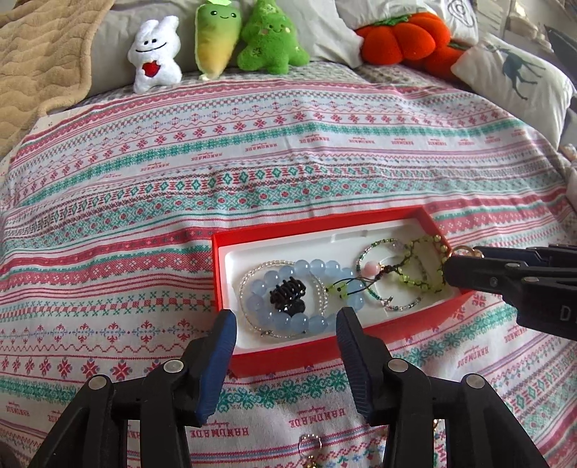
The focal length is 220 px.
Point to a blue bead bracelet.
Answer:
(285, 272)

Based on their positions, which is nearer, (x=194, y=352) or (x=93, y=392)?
(x=93, y=392)

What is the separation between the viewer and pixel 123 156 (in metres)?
0.314

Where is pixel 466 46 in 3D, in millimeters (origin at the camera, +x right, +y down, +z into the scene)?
(674, -745, 627)

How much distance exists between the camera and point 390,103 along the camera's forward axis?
0.394 m

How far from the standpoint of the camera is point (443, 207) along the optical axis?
28.1cm

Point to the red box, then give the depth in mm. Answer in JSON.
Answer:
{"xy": [426, 219], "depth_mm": 210}

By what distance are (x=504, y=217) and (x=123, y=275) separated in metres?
0.458

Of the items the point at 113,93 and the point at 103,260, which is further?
the point at 113,93

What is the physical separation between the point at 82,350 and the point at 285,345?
166 millimetres

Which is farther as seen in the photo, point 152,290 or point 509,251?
point 152,290

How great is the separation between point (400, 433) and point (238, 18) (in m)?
0.689

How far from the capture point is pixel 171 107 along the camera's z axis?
1.145ft

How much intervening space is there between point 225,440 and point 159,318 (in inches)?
4.10

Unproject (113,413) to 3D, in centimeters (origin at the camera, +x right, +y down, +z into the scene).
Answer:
(-5.1, 5.0, 5.2)

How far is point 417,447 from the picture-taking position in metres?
0.041

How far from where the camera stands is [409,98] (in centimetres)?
42.0

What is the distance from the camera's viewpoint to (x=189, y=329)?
18.4 cm

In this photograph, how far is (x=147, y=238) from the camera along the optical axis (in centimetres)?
23.7
